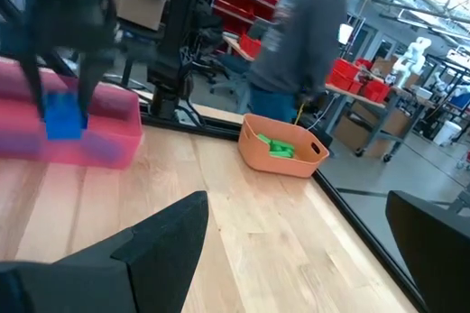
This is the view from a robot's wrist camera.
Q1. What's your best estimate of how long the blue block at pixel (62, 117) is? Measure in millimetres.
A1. 54 millimetres

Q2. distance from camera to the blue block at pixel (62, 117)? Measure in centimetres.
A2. 33.1 centimetres

